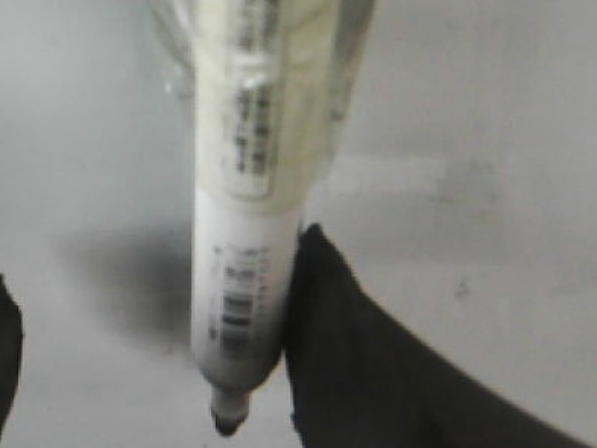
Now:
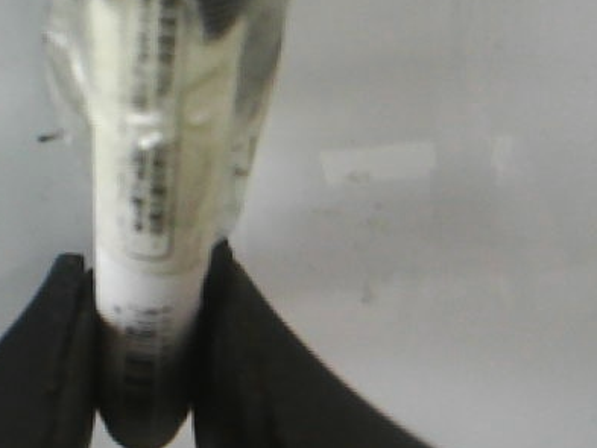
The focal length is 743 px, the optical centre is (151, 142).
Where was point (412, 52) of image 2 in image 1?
[569, 49]
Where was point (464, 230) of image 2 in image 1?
[575, 230]
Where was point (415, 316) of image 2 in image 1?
[508, 311]
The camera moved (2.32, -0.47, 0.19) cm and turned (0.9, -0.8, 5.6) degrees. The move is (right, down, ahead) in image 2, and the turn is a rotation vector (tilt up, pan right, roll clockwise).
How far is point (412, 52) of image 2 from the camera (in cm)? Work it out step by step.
Same point in image 1: (569, 49)
Lens distortion: small
Without the rotation = (569, 49) rotated by (-0.9, 0.8, -5.6) degrees = (571, 19)
Parallax in x = 571 - 412 = 159 px
Pixels from centre = 571 - 151 = 420 px
Depth = (focal length * move right - pixels from centre * move ahead) / parallax = (743 * 2.32 - 420 * 0.19) / 159 = (1723.76 - 79.8) / 159 = 1643.96 / 159 = 10.3 cm
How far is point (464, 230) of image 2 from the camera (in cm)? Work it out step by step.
Same point in image 1: (575, 230)
Lens distortion: small
Without the rotation = (575, 230) rotated by (-0.9, 0.8, -5.6) degrees = (597, 200)
Parallax in x = 597 - 464 = 133 px
Pixels from centre = 597 - 151 = 446 px
Depth = (focal length * move right - pixels from centre * move ahead) / parallax = (743 * 2.32 - 446 * 0.19) / 133 = (1723.76 - 84.74) / 133 = 1639.02 / 133 = 12.3 cm
